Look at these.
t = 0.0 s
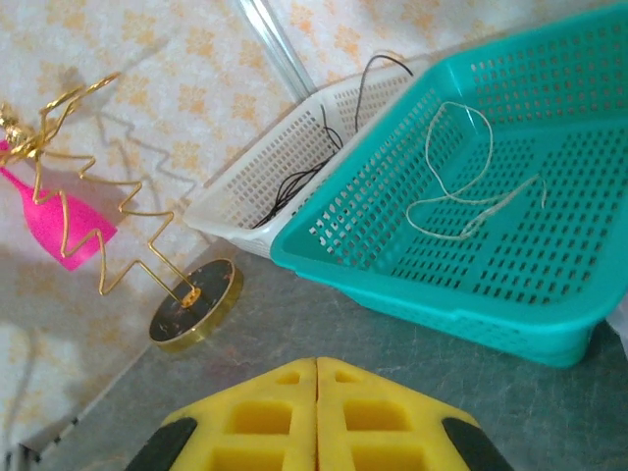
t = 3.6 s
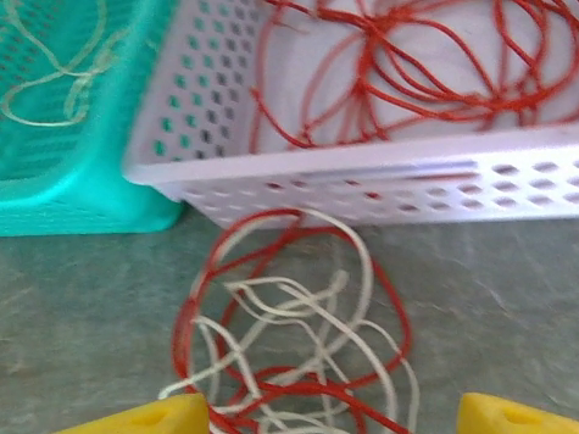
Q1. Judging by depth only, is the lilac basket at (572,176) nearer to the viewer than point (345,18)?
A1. Yep

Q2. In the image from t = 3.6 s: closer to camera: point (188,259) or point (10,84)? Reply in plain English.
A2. Point (188,259) is closer.

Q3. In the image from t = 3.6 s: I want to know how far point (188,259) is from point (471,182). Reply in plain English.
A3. Roughly 17.6 centimetres.

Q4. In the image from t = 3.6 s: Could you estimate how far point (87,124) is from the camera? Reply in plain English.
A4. I'd estimate 21.5 centimetres.

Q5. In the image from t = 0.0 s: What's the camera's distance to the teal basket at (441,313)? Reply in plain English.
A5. It's roughly 20.0 centimetres from the lens.

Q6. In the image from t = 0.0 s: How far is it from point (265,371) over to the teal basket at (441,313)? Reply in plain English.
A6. ~24.4 centimetres

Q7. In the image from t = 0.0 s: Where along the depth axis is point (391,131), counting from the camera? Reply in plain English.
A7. Roughly 42.4 centimetres from the viewpoint.

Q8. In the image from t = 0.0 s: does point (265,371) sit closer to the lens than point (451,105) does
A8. Yep

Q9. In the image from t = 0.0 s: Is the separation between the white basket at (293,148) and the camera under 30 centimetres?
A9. Nope

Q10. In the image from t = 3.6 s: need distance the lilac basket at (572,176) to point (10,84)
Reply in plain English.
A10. Estimated: 44.2 centimetres.

